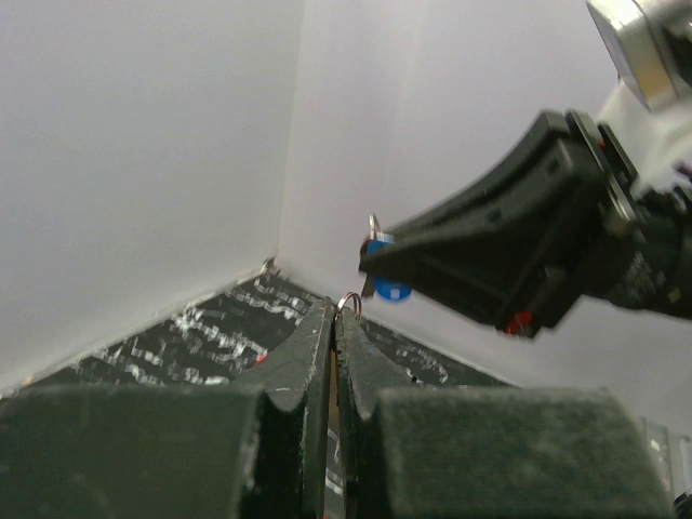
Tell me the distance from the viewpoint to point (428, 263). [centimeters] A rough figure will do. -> 23 centimeters or so.
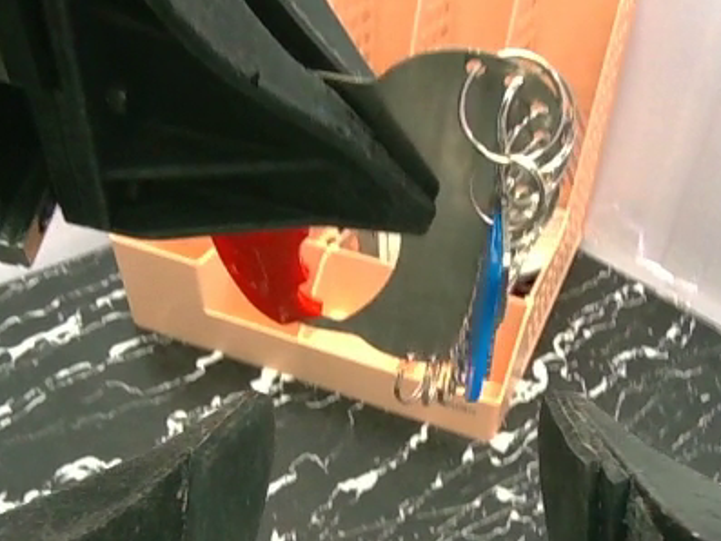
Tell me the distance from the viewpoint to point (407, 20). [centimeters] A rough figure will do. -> 70 centimeters or so.
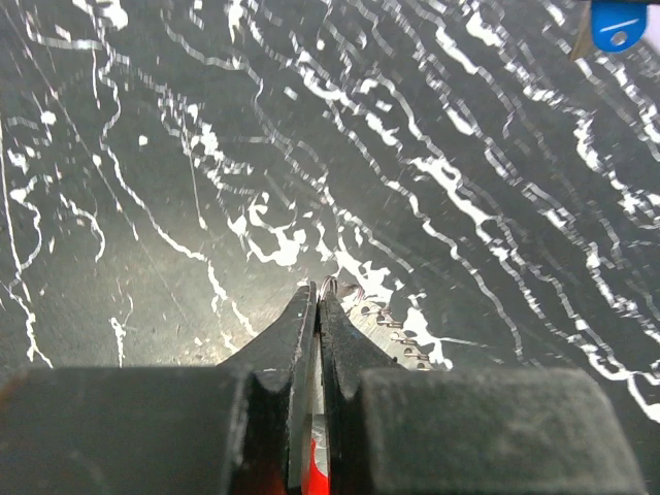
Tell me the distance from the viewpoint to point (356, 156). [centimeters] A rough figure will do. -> 27 centimeters or so.
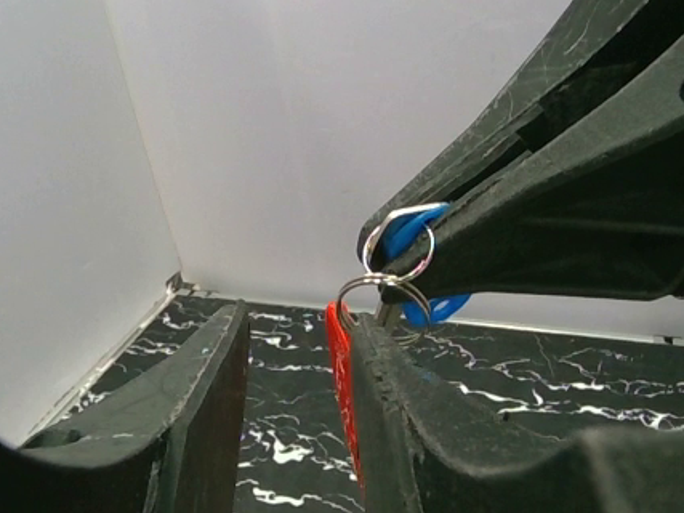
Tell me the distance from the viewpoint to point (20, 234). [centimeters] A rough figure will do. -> 70 centimeters or so.
